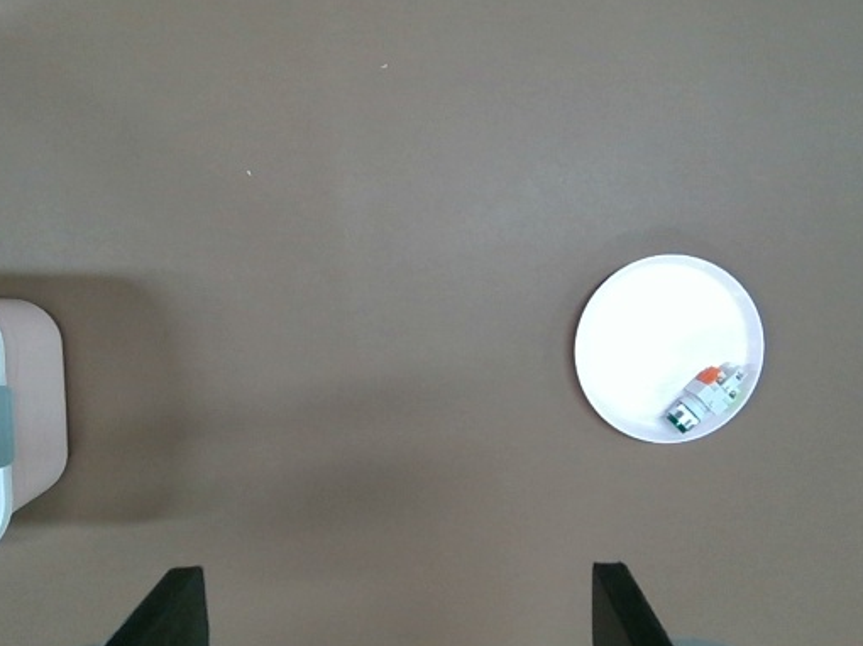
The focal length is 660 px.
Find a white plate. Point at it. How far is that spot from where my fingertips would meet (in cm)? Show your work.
Where the fingertips would meet: at (399, 577), depth ≈ 16.4 cm
White plate: at (669, 318), depth ≈ 64.4 cm
Forward = object depth − fingertip depth = 64.4 − 16.4 = 48.0 cm
Right of the fingertips ≈ 23.4 cm
Down from the fingertips ≈ -8.0 cm
Total distance = √(forward² + right² + down²) = √(48.0² + 23.4² + (-8.0)²) = 54.0 cm
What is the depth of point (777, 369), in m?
0.65
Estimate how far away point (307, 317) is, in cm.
65.4
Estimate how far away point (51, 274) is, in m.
0.65
